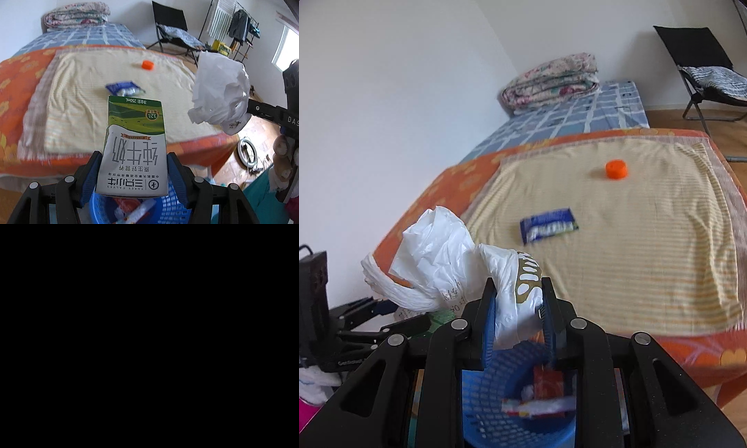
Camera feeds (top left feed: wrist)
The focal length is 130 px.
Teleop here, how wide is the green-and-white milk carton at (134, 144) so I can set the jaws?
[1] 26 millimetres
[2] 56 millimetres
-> 2
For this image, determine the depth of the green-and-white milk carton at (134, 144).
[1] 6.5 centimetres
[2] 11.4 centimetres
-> 2
